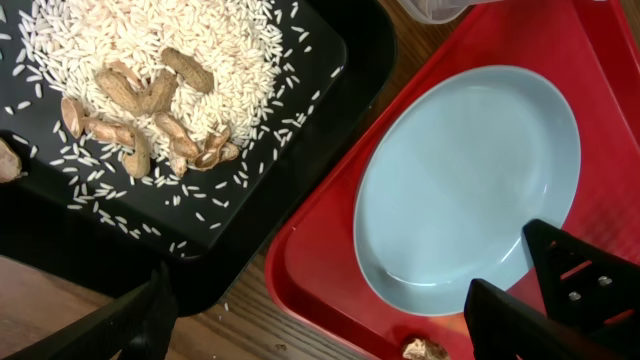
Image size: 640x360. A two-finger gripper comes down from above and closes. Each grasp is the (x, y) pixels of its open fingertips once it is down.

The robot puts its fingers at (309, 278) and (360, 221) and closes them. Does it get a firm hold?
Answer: No

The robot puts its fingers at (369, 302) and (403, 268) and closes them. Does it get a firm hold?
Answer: Yes

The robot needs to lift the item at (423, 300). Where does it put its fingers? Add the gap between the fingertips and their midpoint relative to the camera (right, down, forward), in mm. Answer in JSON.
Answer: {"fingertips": [[387, 321], [415, 260]], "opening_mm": 60, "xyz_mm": [62, 86, 250]}

